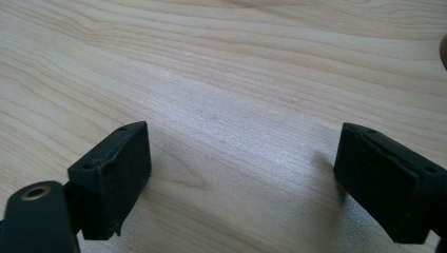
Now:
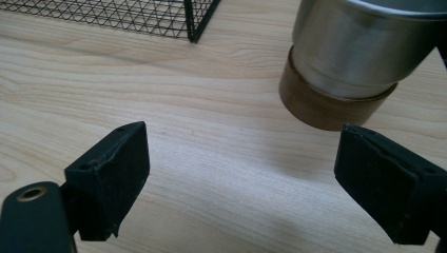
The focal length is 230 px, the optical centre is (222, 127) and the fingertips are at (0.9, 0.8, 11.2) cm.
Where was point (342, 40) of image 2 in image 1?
out of view
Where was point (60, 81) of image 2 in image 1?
[146, 22]
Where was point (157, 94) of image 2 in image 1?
[275, 49]
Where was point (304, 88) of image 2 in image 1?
out of view
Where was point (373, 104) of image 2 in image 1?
out of view
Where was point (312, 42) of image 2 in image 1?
out of view
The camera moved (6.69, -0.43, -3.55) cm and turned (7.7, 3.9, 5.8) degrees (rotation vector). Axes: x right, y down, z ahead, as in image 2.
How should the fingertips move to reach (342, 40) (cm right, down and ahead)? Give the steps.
In image 1: out of view, so can't triangulate
Depth by eye: about 10.6 cm
Right of the camera = (x - centre x) * depth / focal length = (342 - 222) * 10.6 / 230 = 5.5 cm
Down from the camera = (y - centre y) * depth / focal length = (40 - 127) * 10.6 / 230 = -4.0 cm
Offset = (right, down, depth) - fingertips = (5.5, -4.0, 10.6) - (0.9, 0.8, 11.2) = (4.6, -4.8, -0.6) cm
Is that point where the fingertips would close? no
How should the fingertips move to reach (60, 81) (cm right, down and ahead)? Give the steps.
In image 1: (146, 22)
Lens distortion: small
Without the rotation = (146, 22) rotated by (-7.7, -3.9, -5.8) degrees = (124, 64)
Parallax in x = 124 - 60 = 64 px
Pixels from centre = 124 - 222 = -98 px
Depth = (focal length * move right - pixels from centre * move ahead) / parallax = (230 * 6.69 - (-98) * (-3.55)) / 64 = (1538.7 - 347.9) / 64 = 1190.8 / 64 = 18.6 cm
Right of the camera: about -13.3 cm
Down from the camera: about -3.7 cm
Offset = (right, down, depth) - fingertips = (-13.3, -3.7, 18.6) - (0.9, 0.8, 11.2) = (-14.2, -4.5, 7.4) cm
Is that point where the fingertips would close? no
